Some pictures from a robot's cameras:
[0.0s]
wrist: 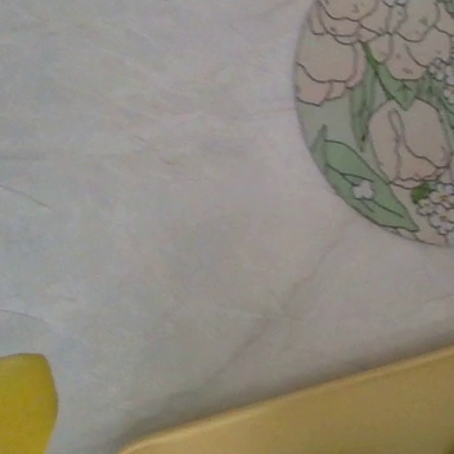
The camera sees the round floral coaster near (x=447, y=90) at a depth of 30.5 cm.
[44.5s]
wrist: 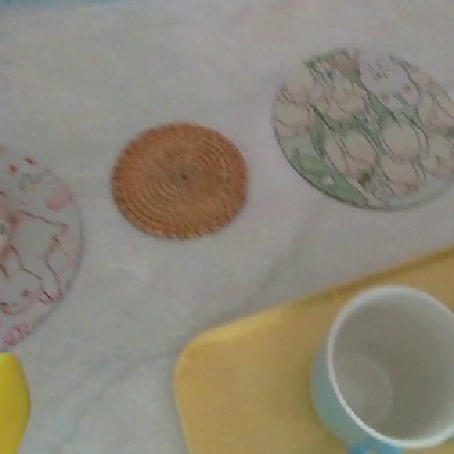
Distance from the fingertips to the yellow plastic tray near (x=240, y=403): 29.0 cm.
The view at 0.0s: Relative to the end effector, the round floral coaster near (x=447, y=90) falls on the right.
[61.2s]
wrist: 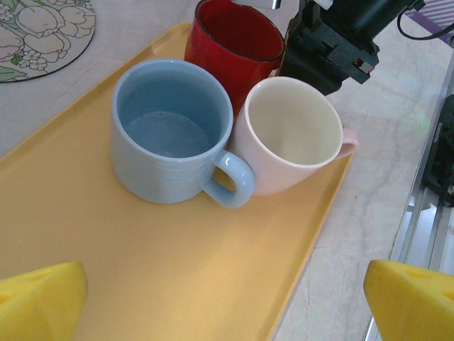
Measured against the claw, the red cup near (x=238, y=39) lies right.
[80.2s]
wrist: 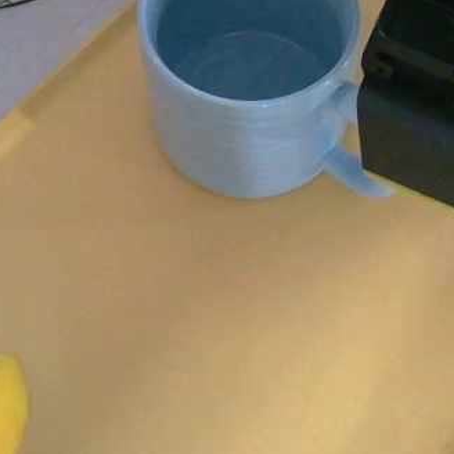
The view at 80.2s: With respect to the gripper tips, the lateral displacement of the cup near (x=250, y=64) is 2.3 cm left.
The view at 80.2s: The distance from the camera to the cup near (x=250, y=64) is 29.7 cm.
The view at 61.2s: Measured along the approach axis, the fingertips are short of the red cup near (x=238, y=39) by 23.8 cm.
